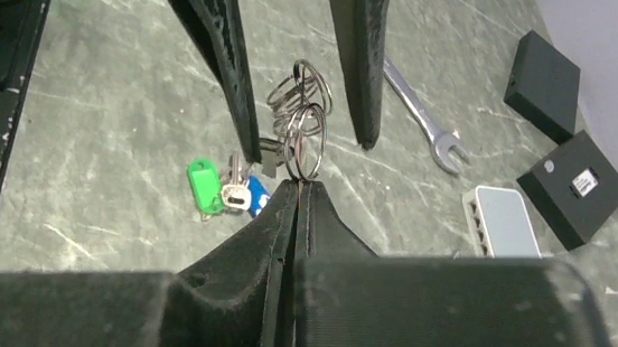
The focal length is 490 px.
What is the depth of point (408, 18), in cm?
64.1
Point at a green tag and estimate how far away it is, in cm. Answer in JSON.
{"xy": [203, 174], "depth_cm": 39.5}
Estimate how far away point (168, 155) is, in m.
0.40
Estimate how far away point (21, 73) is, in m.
0.37
